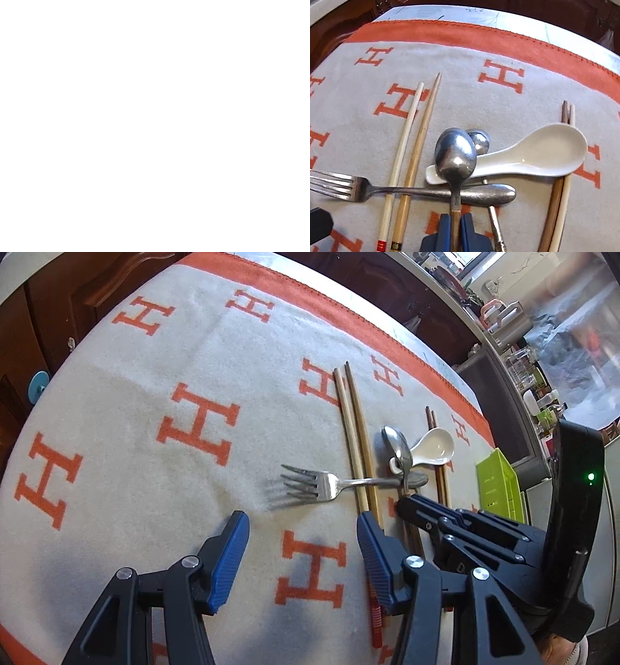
Find out if the fork at (404, 190) is farther than 5.7 centimetres from the camera
Answer: Yes
For this image, determine the depth of point (490, 217). Give it in centimeters. Number only.
Answer: 11.9
Camera-wise, point (432, 74) or the wood-handled steel spoon at (456, 154), which is closer?
Answer: wood-handled steel spoon at (456, 154)
How far apart, point to point, are the fork at (404, 190) and the wood-handled steel spoon at (456, 154)? Give it in centimeters. Number only.
Answer: 4.5
Estimate the distance from the camera to point (462, 79). Give it in centimeters. Number only.
Answer: 19.9
More than 7 centimetres between the camera and point (578, 202)?
Answer: Yes
Which is closer to where the photo was taken from, point (486, 9) or point (435, 57)?
Answer: point (435, 57)
What distance is point (479, 59) from the camera at? Give it in centimeters. Number only.
Answer: 22.0
